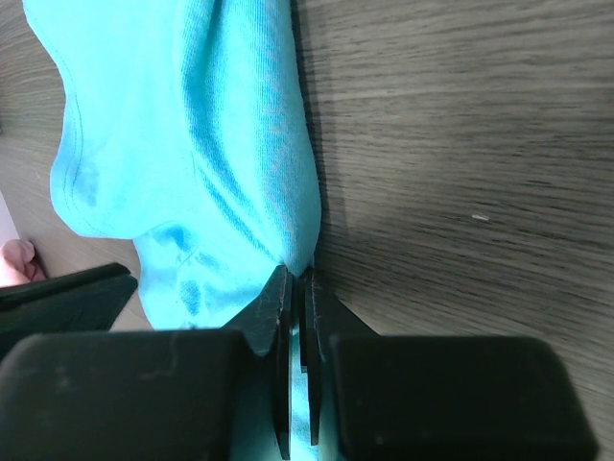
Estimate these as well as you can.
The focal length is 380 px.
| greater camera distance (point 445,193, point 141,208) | point 141,208 |
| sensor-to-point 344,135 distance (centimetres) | 12.0 |
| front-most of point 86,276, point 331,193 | point 331,193 |
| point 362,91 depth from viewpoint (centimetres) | 11.1 |
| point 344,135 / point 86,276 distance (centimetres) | 21.6 |
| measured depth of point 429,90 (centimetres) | 9.8 |
